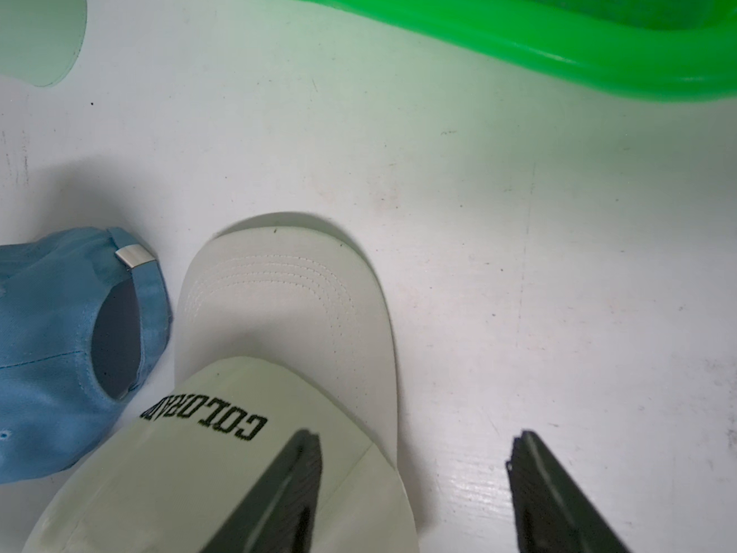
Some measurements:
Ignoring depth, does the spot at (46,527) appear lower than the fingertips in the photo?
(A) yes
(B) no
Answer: A
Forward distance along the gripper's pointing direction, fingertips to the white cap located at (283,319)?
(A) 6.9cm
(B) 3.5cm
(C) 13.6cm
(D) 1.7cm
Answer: C
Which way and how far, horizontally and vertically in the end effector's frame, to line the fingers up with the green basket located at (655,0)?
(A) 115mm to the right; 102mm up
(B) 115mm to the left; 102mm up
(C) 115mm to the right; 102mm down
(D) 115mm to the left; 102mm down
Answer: A
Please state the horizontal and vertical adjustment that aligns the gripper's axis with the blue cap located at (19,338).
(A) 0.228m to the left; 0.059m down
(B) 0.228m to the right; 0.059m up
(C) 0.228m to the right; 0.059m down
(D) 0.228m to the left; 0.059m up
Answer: A
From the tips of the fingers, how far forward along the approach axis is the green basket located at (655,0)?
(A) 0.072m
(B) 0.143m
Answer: B
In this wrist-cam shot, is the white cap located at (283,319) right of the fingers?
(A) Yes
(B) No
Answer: B
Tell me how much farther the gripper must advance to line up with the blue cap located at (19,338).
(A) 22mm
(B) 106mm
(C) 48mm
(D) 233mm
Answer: B
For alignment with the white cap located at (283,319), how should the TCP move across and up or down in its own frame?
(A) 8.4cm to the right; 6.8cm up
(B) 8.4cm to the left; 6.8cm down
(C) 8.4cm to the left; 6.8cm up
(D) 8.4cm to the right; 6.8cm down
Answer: B
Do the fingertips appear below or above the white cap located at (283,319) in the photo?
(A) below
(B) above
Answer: A
